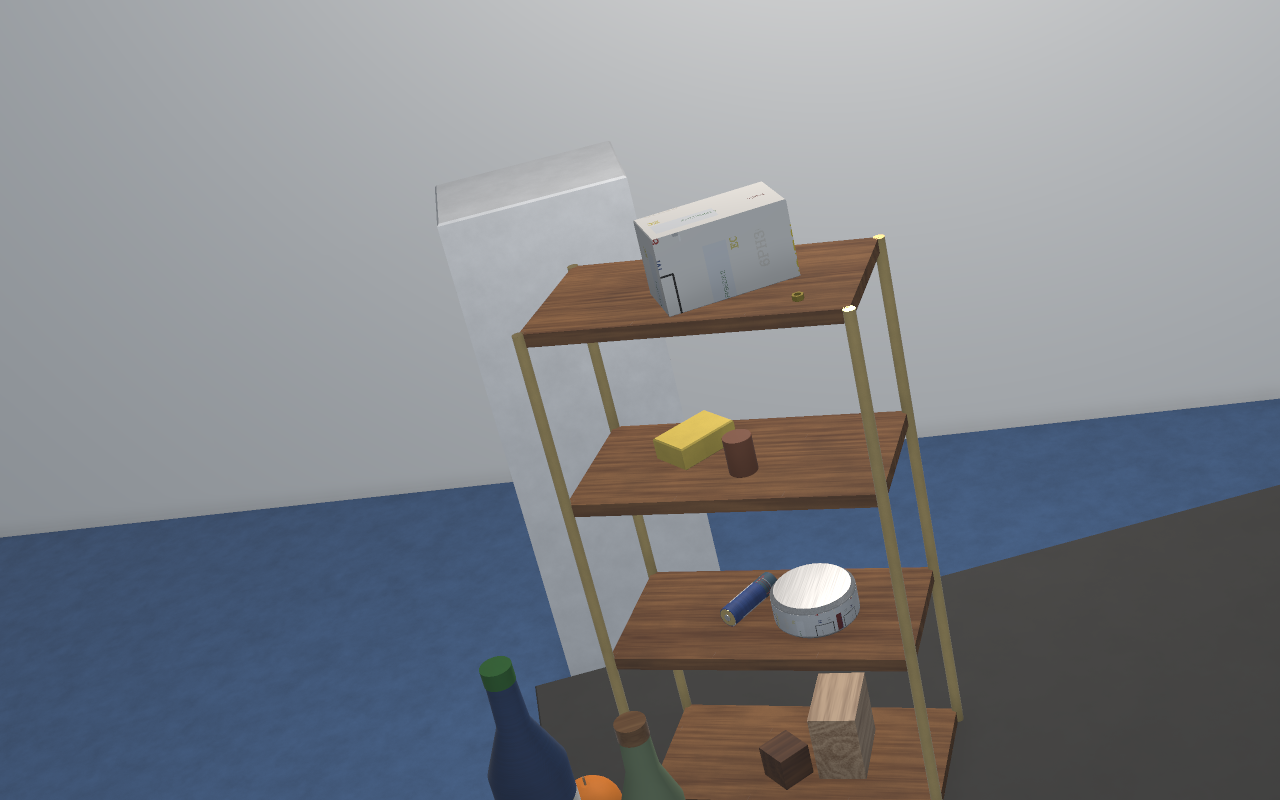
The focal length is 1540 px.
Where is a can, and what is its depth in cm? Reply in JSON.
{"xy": [815, 600], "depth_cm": 148.4}
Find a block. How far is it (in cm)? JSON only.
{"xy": [786, 759], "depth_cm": 156.3}
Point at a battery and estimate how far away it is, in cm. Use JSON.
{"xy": [748, 599], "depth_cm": 154.2}
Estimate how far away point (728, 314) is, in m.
1.316
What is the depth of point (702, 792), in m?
1.601
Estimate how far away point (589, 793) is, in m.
1.568
